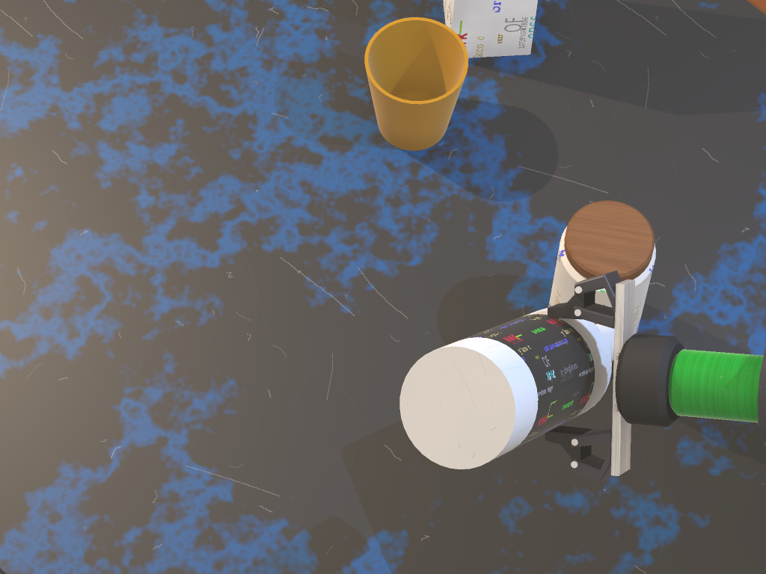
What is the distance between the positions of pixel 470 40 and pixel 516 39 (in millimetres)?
41

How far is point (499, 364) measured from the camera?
58.99 inches

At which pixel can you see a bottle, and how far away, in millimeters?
(504, 387), 1494 millimeters

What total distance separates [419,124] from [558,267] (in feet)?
0.670

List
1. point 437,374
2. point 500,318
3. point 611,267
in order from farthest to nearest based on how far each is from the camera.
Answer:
point 500,318
point 611,267
point 437,374

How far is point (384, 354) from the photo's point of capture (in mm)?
2051

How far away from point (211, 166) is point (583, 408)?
601 millimetres

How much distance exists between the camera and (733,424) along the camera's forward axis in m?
2.028

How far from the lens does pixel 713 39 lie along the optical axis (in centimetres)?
220.9

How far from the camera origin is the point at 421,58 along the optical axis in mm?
2134

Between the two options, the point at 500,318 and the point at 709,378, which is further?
the point at 500,318

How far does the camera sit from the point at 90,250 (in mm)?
2092

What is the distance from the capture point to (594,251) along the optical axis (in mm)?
1936

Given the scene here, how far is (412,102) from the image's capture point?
2.057 metres

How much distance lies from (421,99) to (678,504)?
43.3 cm

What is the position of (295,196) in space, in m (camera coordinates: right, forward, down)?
(-0.075, 2.121, -0.077)

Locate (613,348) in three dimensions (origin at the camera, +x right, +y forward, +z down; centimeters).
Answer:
(16.1, 173.7, 4.3)
